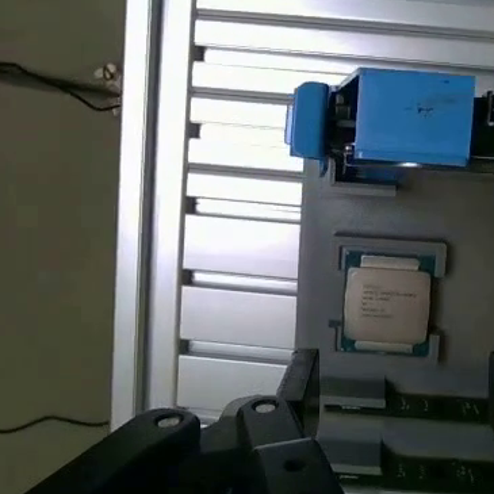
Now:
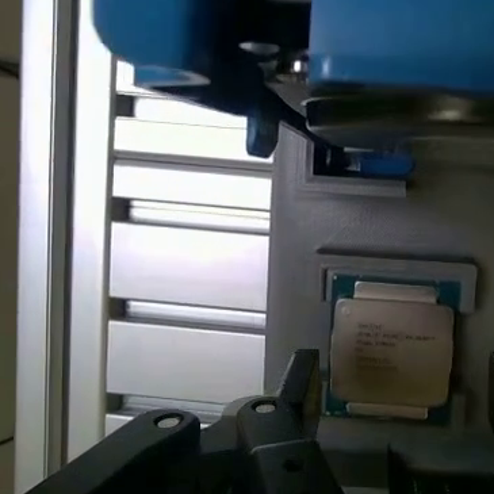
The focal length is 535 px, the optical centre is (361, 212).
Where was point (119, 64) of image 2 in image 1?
[191, 101]
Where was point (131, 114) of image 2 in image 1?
[198, 136]
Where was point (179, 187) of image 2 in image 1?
[234, 189]
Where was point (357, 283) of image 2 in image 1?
[363, 256]
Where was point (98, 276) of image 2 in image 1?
[174, 254]
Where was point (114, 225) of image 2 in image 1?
[187, 217]
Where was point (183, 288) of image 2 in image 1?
[236, 263]
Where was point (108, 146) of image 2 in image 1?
[184, 160]
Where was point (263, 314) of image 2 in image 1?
[294, 281]
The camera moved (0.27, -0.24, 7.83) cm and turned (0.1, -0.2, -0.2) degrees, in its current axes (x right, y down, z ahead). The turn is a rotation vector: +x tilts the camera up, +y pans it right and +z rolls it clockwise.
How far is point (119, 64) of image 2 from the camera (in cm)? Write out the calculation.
Same point in image 1: (191, 101)
Lens distortion: small
Corrected for the turn = (191, 101) rotated by (-0.1, 0.2, 0.2) degrees = (194, 102)
Parallax in x = 194 - 119 = 75 px
Pixels from centre = 194 - 361 = -167 px
Depth = (focal length × move right - pixels from centre × move ahead) / parallax = (535 × 0.27 - (-167) × 7.83) / 75 = (144.45 - (-1307.61)) / 75 = 1452.06 / 75 = 19.4 cm
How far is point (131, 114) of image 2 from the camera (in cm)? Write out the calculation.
Same point in image 1: (198, 136)
Lens distortion: small
Corrected for the turn = (198, 136) rotated by (-0.1, 0.2, 0.2) degrees = (200, 136)
Parallax in x = 200 - 131 = 69 px
Pixels from centre = 200 - 361 = -161 px
Depth = (focal length × move right - pixels from centre × move ahead) / parallax = (535 × 0.27 - (-161) × 7.83) / 69 = (144.45 - (-1260.63)) / 69 = 1405.08 / 69 = 20.4 cm
